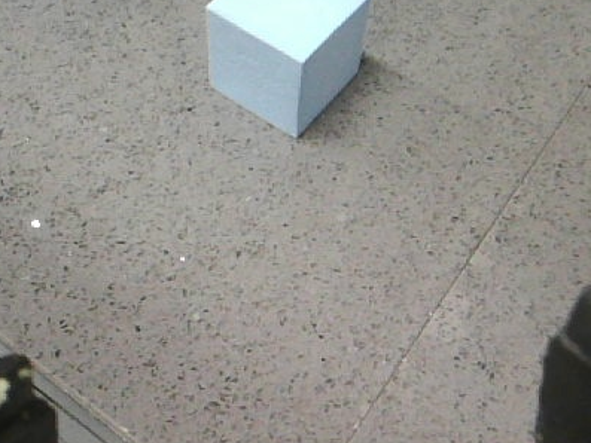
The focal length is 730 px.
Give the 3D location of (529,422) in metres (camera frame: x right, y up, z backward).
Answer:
(0.098, -0.084, -0.314)

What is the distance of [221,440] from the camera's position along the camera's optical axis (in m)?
0.303

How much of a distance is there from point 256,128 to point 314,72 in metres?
0.050

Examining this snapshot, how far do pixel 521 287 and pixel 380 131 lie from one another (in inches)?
4.29

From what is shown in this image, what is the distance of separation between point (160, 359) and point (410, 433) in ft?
0.362

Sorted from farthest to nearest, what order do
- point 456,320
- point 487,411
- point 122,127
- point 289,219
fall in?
point 122,127, point 289,219, point 456,320, point 487,411

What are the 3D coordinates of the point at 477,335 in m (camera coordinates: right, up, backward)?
(0.081, -0.051, -0.334)

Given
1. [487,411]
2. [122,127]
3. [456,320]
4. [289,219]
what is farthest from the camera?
[122,127]

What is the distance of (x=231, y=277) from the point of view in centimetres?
34.2

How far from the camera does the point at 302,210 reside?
0.363 meters

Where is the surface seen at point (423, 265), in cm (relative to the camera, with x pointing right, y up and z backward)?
(6.1, -2.1, -35.1)

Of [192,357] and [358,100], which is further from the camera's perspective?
[358,100]

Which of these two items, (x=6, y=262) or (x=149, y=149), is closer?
(x=6, y=262)

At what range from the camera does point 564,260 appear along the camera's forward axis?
0.357 metres

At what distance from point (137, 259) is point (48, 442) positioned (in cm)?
23.2

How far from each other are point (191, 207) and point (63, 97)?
101 mm

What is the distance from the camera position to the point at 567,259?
357 mm

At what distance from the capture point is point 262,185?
370 millimetres

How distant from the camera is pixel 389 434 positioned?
1.011ft

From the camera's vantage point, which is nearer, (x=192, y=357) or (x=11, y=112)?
(x=192, y=357)

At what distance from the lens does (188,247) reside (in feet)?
1.142

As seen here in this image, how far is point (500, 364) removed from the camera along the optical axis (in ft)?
1.074

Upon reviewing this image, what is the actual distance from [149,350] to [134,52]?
0.180m
